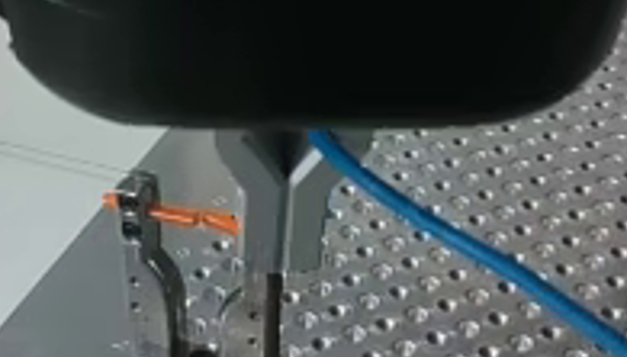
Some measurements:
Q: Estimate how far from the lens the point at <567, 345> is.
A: That's 0.389 m.
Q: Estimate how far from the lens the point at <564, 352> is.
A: That's 0.387 m.
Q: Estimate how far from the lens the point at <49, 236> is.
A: That's 1.481 m.
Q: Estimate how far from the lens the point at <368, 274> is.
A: That's 0.418 m.
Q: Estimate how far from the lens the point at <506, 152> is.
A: That's 0.495 m.
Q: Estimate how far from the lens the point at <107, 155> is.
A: That's 1.571 m.
